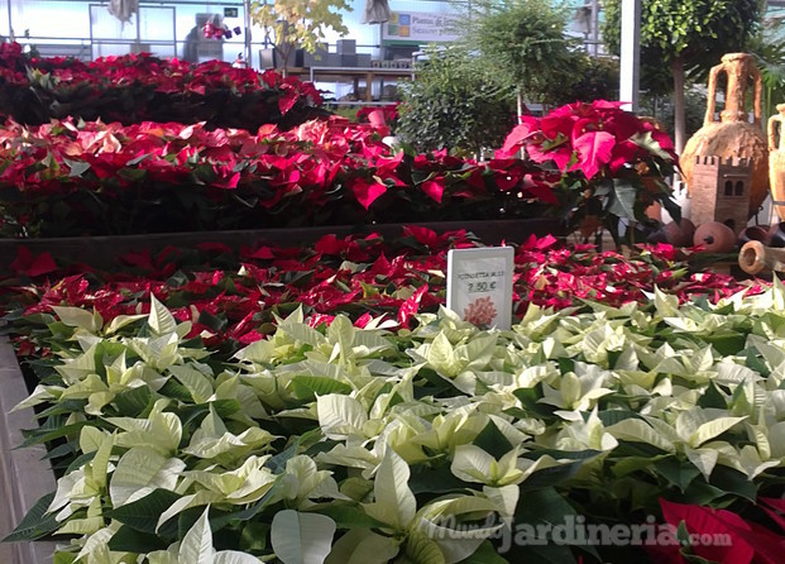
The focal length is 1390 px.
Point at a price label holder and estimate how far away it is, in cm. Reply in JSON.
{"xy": [482, 285], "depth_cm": 302.3}
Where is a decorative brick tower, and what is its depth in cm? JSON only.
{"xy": [721, 191], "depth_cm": 477.3}
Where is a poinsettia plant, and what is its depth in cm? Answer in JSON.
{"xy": [601, 161], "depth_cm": 374.0}
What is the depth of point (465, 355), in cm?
282.0
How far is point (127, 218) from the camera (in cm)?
372.5
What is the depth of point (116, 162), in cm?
366.5
